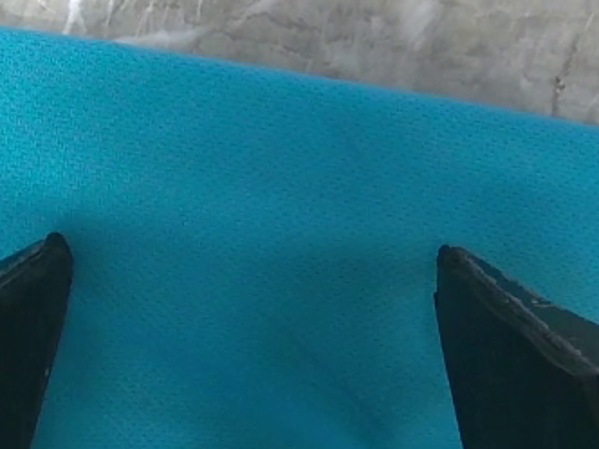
> Find the depth of the point at (327, 17). (in metres)
0.150 meters
> Please estimate how far the point at (132, 394) lies from the point at (130, 379). (in metres)
0.003 meters
> What is the distance between the point at (17, 119) and the point at (98, 338), measured point to point, in metres?
0.048 meters
> need distance the point at (437, 58) to the point at (239, 132)
(in metres)
0.048 meters
> Estimate the camera's range to the point at (98, 338). (in metres)
0.149 meters
> Give the depth of the point at (130, 379) relative to the camera. (in metres)
0.151 meters
